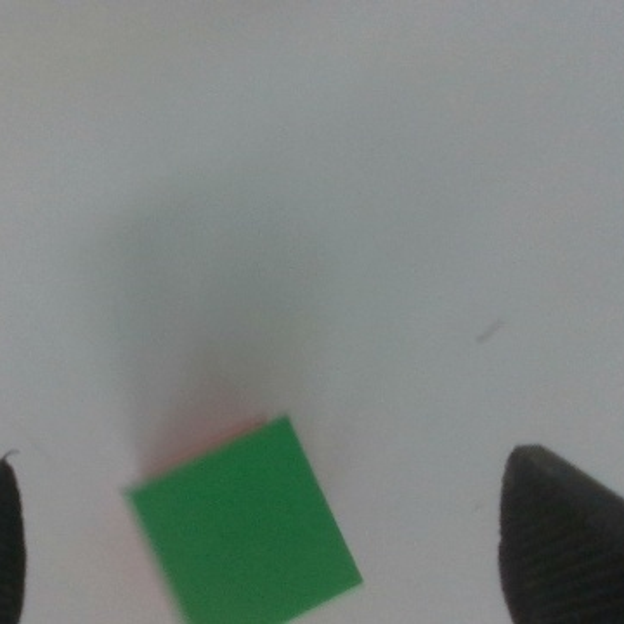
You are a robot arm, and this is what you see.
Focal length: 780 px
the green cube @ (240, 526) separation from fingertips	88 millimeters
